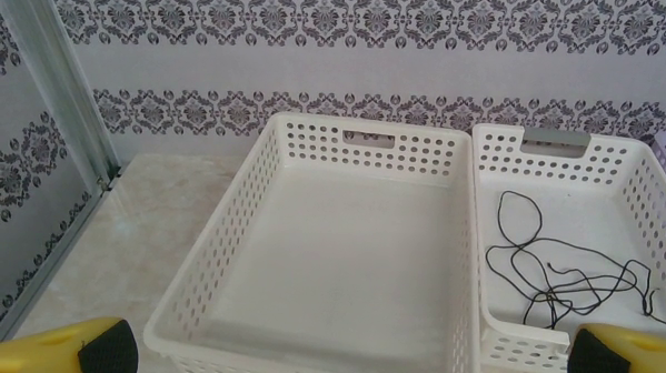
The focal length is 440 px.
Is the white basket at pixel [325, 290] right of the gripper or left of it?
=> left
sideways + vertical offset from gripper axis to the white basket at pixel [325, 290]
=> 2.7 cm to the left, 22.9 cm down
